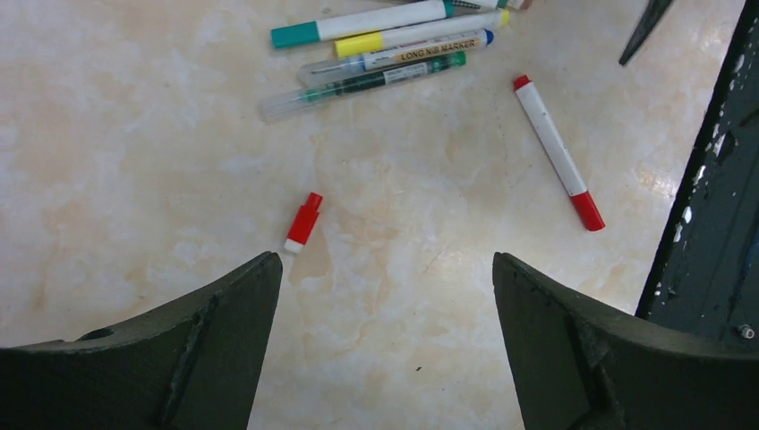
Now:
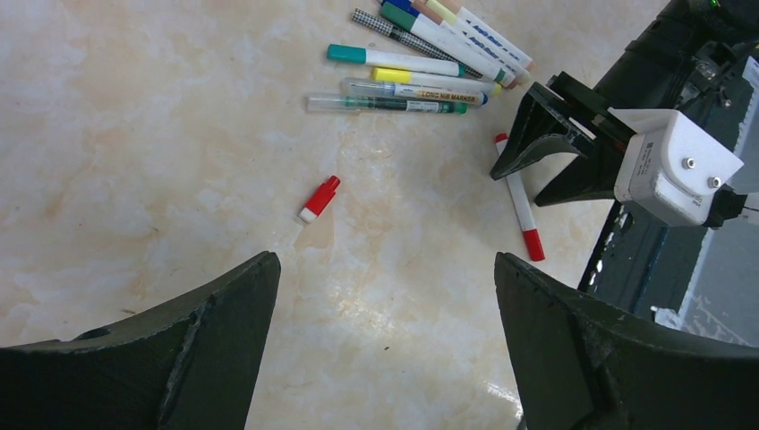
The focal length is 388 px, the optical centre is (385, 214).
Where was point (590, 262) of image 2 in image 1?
[672, 213]
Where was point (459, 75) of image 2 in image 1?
[447, 16]
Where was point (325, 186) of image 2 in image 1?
[305, 208]
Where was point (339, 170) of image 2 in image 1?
[320, 181]
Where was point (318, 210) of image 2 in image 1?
[303, 237]
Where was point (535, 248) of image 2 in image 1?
[590, 215]
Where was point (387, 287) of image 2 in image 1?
[405, 302]
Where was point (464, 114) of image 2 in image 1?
[466, 64]
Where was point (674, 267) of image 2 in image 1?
out of view
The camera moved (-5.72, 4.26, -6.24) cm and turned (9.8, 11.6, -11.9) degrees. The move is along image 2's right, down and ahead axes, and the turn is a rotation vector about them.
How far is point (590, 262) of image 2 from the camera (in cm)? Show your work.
Same point in image 1: (672, 213)
Lens distortion: small
Without the rotation = (672, 213) rotated by (-9.8, -11.6, 11.9) degrees = (559, 323)
Parallax in y = 323 − 262 = 61 px
Pixels from centre = 323 − 214 = 109 px
Depth = (focal length × move down − pixels from centre × move ahead) ÷ parallax = (388 × 4.26 − 109 × (-6.24)) ÷ 61 = (1652.88 − (-680.16)) ÷ 61 = 2333.04 ÷ 61 = 38.2 cm
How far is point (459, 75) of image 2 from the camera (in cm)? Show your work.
Same point in image 1: (447, 16)
Lens distortion: small
Without the rotation = (447, 16) rotated by (-9.8, -11.6, 11.9) degrees = (396, 104)
Parallax in x = 396 − 459 = -63 px
Pixels from centre = 396 − 385 = 11 px
Depth = (focal length × move right − pixels from centre × move ahead) ÷ parallax = (388 × (-5.72) − 11 × (-6.24)) ÷ (-63) = (-2219.36 − (-68.64)) ÷ (-63) = -2150.72 ÷ (-63) = 34.1 cm
